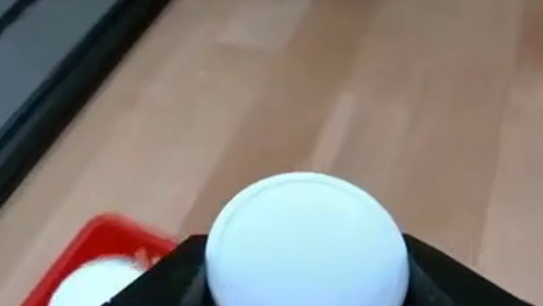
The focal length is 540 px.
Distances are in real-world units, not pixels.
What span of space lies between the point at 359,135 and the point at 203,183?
90 millimetres

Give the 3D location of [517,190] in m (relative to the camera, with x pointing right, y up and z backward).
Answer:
(0.121, -0.019, -0.270)

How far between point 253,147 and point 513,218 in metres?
0.136

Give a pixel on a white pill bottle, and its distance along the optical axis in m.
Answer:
[306, 303], 0.079 m

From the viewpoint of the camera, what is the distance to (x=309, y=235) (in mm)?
87

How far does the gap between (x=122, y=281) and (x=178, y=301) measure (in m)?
0.094

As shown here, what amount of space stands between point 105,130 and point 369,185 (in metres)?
0.154

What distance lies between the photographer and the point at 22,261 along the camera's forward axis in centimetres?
25.6

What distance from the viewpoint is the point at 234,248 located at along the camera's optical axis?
86 millimetres

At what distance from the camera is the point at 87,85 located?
1.081 ft

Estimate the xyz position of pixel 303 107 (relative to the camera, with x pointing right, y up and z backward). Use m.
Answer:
(0.018, 0.026, -0.316)

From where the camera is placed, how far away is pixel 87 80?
1.078 ft

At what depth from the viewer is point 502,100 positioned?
1.021 ft

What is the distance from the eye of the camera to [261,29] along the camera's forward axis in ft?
1.205

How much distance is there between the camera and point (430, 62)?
33.6 cm

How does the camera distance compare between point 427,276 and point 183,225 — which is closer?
point 427,276

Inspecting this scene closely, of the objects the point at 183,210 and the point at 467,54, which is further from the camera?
the point at 467,54

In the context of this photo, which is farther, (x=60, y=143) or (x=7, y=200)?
(x=60, y=143)
